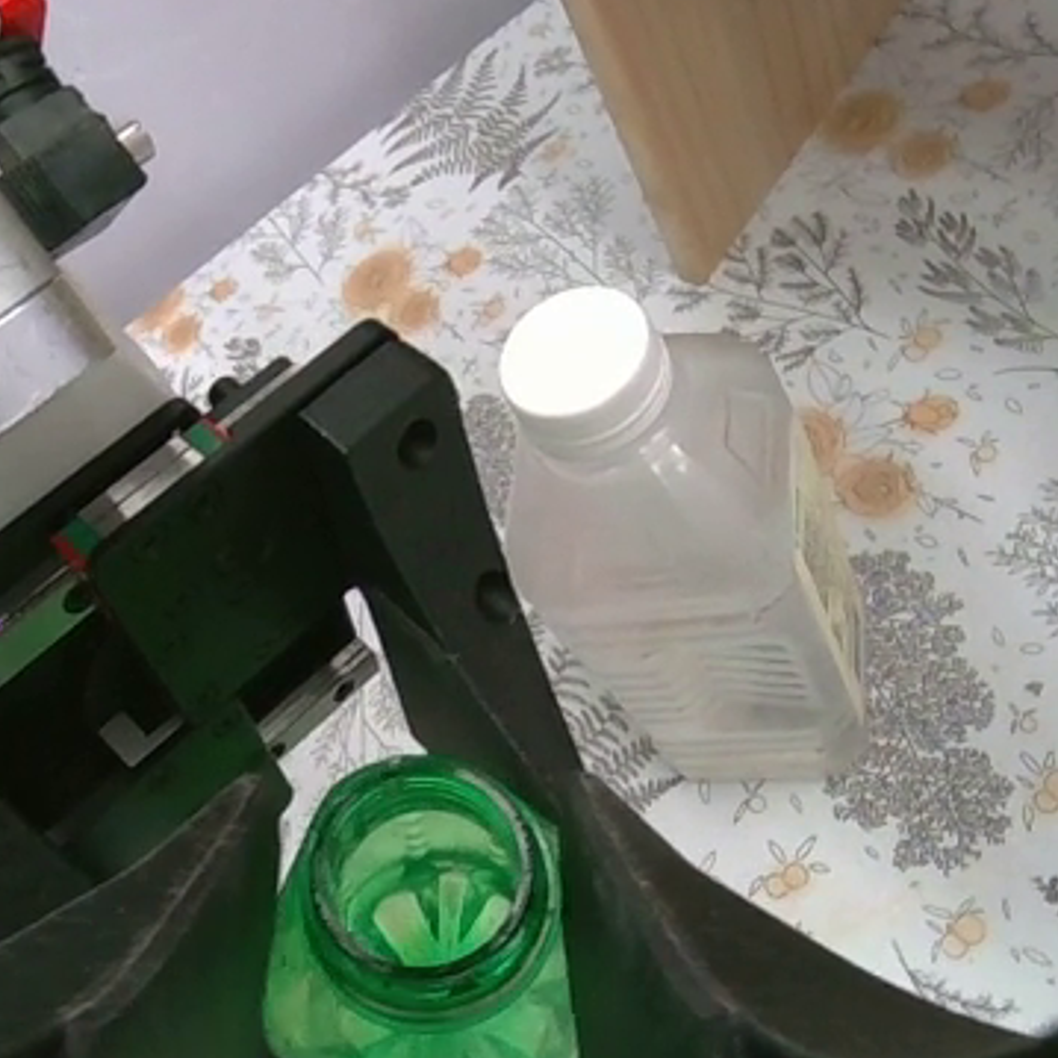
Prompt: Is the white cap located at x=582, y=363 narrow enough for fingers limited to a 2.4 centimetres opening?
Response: No.

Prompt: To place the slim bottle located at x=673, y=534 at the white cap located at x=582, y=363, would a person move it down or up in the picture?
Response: Up.

